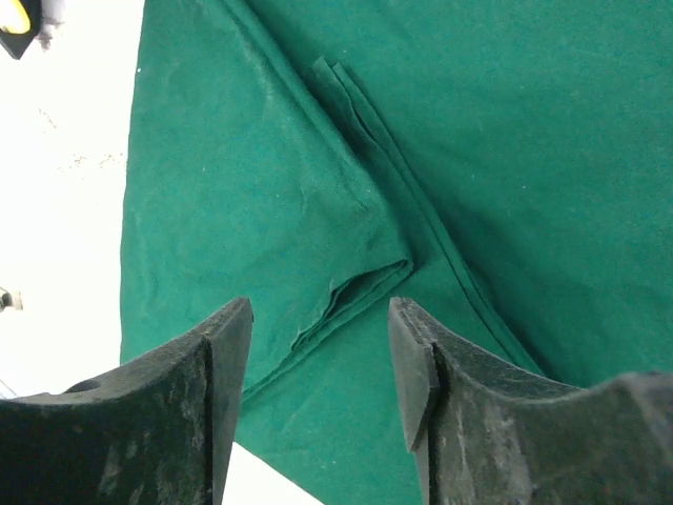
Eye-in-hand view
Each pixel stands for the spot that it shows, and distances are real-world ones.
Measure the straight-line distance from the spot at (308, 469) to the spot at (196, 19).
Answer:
28.1 cm.
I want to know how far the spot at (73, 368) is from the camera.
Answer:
50.0 cm.
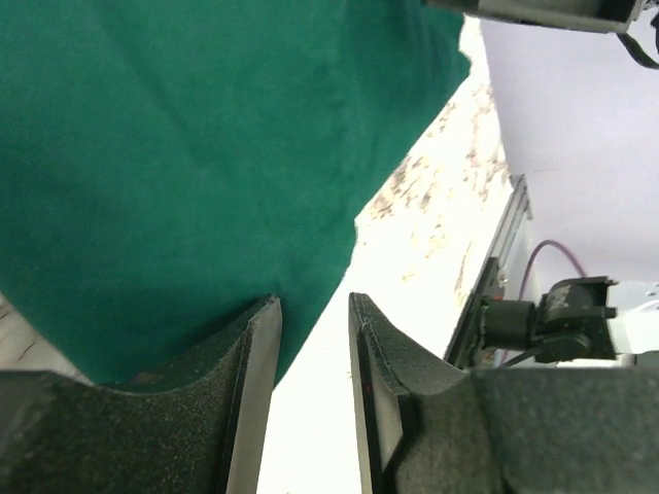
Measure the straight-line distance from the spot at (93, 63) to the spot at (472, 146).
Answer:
48.0 cm.
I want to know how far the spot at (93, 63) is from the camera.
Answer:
10.2 cm.
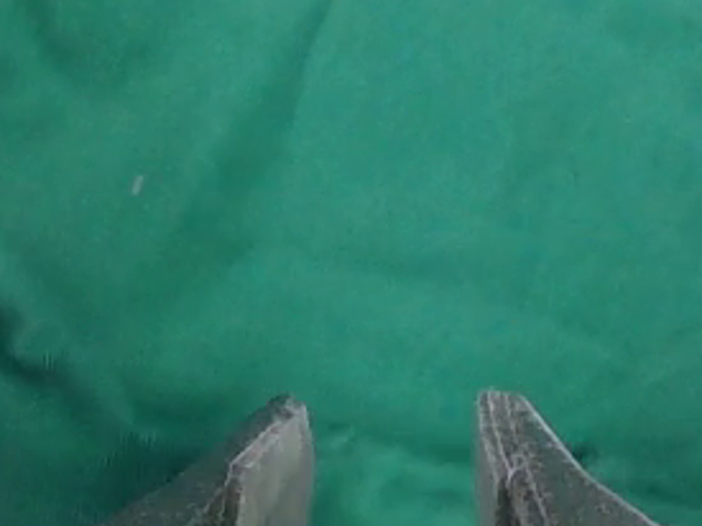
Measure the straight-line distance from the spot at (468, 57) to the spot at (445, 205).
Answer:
4.1 cm.
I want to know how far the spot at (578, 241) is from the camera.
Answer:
28.6 cm.
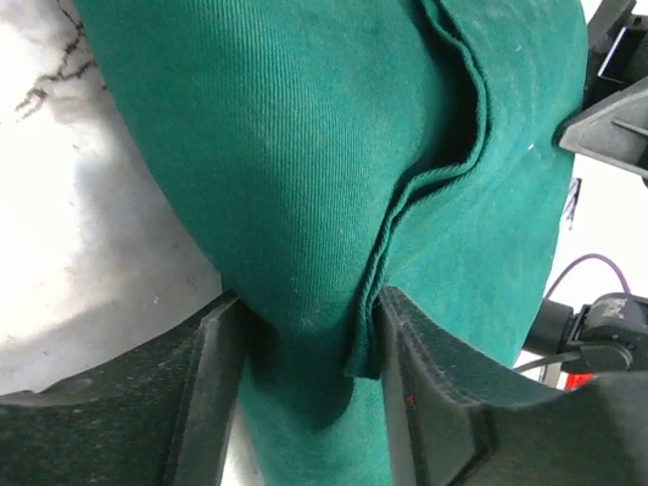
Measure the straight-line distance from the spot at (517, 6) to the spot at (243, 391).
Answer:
17.0 cm.
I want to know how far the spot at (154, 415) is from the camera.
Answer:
7.2 cm.
